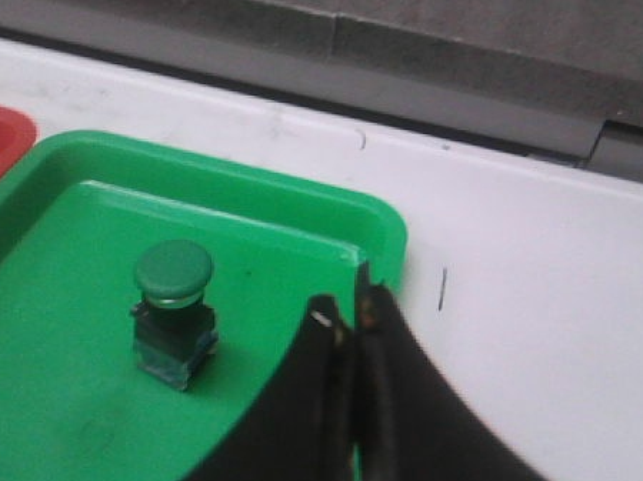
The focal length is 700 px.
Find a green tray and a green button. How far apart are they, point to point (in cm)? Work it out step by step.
Green tray: at (23, 410), depth ≈ 35.7 cm
Green button: at (173, 271), depth ≈ 34.6 cm
Difference in the image plane ≈ 10.5 cm
Depth difference = 35.7 − 34.6 = 1.1 cm
Distance = √(difference in the image plane² + depth difference²) = √(10.5² + 1.1²) = 10.6 cm
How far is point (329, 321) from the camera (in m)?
0.100
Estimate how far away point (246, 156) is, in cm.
54.8
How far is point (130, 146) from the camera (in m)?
0.489
